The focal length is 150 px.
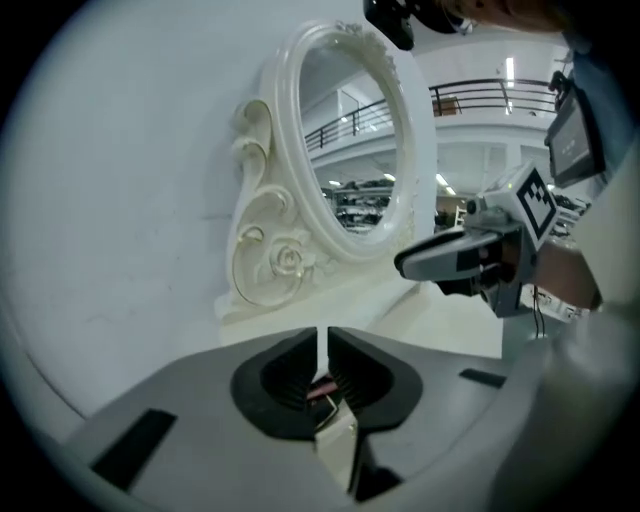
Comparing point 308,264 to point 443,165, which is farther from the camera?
point 443,165

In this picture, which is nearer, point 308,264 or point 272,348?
point 272,348

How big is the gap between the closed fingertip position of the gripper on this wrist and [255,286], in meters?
0.15

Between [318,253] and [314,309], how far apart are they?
10.4 centimetres

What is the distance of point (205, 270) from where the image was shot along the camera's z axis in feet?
0.68

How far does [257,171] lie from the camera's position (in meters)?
0.17

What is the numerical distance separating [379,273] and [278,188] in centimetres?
37.7

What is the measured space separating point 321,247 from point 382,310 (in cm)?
17.3

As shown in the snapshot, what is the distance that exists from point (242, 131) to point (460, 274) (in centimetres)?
28.6

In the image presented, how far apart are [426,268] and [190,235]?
30.4 centimetres

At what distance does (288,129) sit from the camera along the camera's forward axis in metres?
0.17

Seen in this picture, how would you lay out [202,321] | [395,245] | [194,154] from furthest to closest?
1. [395,245]
2. [202,321]
3. [194,154]

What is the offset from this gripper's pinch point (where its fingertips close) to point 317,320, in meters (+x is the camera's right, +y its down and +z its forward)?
(-0.013, 0.056, 0.131)

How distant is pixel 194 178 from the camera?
6.47 inches

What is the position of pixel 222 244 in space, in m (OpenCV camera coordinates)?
(-0.157, -0.018, 0.217)

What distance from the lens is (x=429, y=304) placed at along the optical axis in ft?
1.35

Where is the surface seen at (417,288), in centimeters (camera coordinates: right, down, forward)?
(34.9, 11.9, 48.4)

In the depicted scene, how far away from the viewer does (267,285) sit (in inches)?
8.83

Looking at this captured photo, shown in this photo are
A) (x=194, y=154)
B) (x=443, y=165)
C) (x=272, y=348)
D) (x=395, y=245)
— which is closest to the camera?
(x=272, y=348)

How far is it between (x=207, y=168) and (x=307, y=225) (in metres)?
0.18

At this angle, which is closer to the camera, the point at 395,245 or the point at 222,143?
the point at 222,143

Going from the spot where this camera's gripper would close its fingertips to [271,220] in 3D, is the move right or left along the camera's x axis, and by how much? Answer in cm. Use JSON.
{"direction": "left", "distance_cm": 7.8}

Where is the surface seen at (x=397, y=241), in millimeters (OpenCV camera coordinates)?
(263, -48, 482)

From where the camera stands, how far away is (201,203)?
0.595 ft

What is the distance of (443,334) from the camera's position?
285 millimetres

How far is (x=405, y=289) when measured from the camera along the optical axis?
1.169 ft

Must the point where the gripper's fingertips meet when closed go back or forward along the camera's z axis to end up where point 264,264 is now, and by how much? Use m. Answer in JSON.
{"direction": "forward", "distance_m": 0.100}
